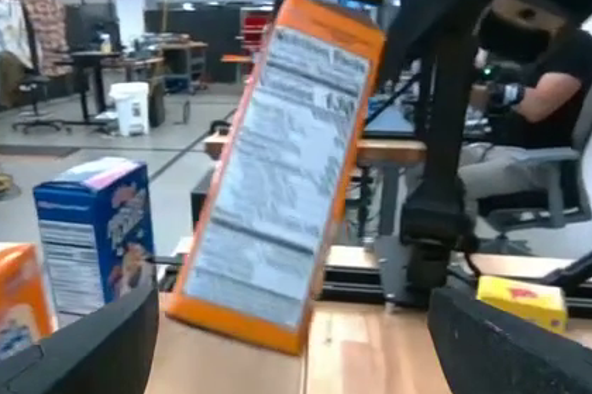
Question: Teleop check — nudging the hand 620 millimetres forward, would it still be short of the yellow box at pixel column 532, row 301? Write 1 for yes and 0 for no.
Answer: 0

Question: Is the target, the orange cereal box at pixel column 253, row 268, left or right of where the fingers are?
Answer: Left.

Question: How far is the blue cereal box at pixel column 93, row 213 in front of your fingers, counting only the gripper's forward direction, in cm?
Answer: 15.9 centimetres.

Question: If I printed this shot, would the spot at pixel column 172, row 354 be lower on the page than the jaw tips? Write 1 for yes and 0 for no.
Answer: 1.

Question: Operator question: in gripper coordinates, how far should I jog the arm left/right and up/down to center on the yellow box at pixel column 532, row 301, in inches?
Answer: Right by 9.6 inches, down by 6.0 inches.

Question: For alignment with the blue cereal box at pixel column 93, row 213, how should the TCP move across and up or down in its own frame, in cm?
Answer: Left by 10.7 centimetres, down by 2.7 centimetres.

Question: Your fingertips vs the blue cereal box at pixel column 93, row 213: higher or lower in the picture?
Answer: Lower.

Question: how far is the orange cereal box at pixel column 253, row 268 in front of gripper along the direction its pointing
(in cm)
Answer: 2.9 centimetres.

